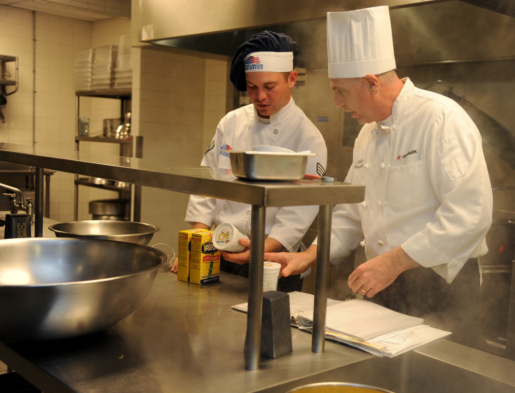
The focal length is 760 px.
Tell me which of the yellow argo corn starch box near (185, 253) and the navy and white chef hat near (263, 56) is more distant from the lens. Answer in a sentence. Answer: In this photo, of the yellow argo corn starch box near (185, 253) and the navy and white chef hat near (263, 56), the more distant one is the navy and white chef hat.
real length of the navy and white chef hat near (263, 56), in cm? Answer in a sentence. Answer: Based on the photo, the length of the navy and white chef hat near (263, 56) is estimated at 29.4 centimeters.
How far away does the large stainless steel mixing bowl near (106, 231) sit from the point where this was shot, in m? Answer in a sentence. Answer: The large stainless steel mixing bowl near (106, 231) has a depth from the camera of 2.851 meters.
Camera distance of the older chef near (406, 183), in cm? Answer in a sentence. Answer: From the lens, the older chef near (406, 183) is about 272.9 centimeters away.
